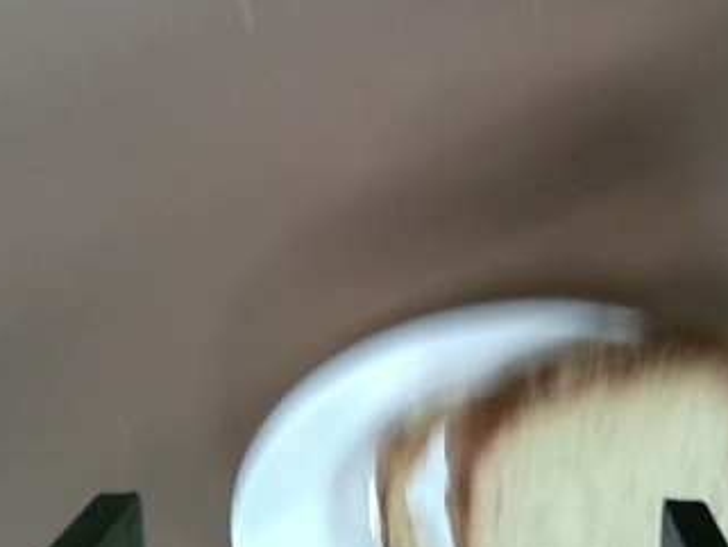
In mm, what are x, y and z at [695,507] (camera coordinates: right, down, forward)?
(54, 38, 140)

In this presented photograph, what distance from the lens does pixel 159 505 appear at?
1.285ft

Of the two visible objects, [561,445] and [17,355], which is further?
[17,355]

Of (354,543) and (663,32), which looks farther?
(354,543)

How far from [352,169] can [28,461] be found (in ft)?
0.640

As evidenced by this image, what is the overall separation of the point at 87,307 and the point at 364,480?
0.412 ft

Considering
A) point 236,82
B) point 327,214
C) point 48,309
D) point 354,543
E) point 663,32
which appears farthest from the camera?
point 354,543

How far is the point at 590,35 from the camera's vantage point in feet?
0.876

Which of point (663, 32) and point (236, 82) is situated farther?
point (236, 82)

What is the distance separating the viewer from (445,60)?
27.7cm

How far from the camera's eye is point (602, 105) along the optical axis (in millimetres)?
278

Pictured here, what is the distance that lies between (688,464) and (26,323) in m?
0.251

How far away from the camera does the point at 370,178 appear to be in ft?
0.992

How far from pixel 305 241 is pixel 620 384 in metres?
0.121

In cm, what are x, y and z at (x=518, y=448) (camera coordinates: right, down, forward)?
(5.5, 6.2, 31.4)

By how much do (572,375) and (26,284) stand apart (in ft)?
0.665

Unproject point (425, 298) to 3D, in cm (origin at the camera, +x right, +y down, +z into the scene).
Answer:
(2.3, 0.9, 32.4)

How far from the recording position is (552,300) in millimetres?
318

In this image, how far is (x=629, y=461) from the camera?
30.8 centimetres

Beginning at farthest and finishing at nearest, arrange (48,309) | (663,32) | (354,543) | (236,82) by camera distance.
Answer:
1. (354,543)
2. (48,309)
3. (236,82)
4. (663,32)

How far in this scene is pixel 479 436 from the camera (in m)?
0.318

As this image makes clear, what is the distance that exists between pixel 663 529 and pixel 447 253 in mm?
179

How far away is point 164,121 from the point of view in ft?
0.988
